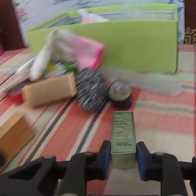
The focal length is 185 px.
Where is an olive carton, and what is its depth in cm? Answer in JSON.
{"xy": [123, 135], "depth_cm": 14.1}
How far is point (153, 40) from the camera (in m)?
0.259
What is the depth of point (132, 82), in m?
0.276
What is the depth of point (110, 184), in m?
0.154
